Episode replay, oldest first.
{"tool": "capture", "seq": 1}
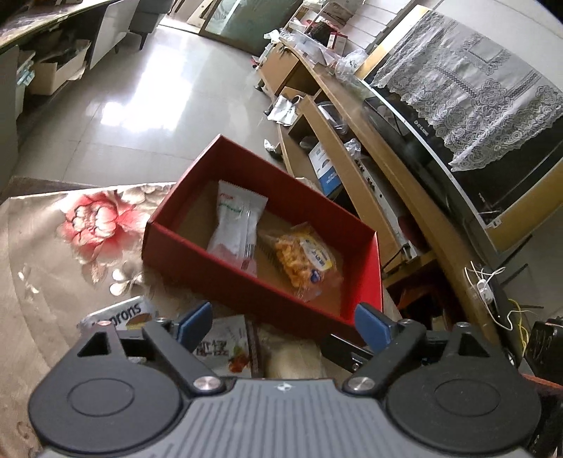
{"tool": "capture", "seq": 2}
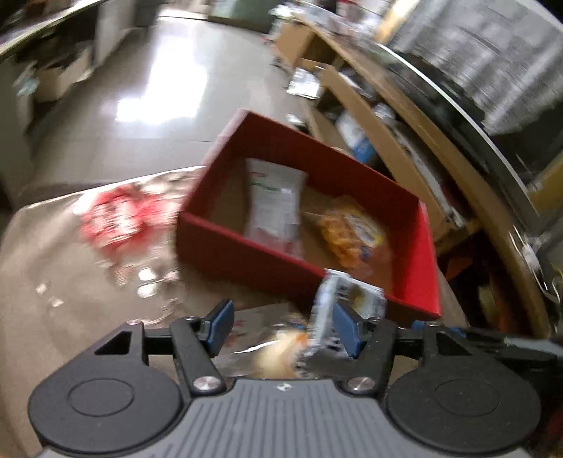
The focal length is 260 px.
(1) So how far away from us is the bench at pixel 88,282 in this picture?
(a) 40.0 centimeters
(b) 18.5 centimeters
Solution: b
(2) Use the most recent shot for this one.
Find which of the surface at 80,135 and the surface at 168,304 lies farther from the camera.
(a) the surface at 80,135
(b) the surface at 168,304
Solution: a
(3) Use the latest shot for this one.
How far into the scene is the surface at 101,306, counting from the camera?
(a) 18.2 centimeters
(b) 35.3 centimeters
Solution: a
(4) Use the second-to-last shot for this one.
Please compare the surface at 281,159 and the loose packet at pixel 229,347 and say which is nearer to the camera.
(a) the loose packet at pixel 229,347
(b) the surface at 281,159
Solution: a
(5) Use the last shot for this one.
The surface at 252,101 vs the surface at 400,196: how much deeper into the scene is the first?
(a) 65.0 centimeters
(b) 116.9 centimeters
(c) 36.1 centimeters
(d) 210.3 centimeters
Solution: a
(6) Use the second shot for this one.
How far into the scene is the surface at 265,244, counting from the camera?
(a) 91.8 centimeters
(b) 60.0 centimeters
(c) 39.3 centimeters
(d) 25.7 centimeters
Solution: d
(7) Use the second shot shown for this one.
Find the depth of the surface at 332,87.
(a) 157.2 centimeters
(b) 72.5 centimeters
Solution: b
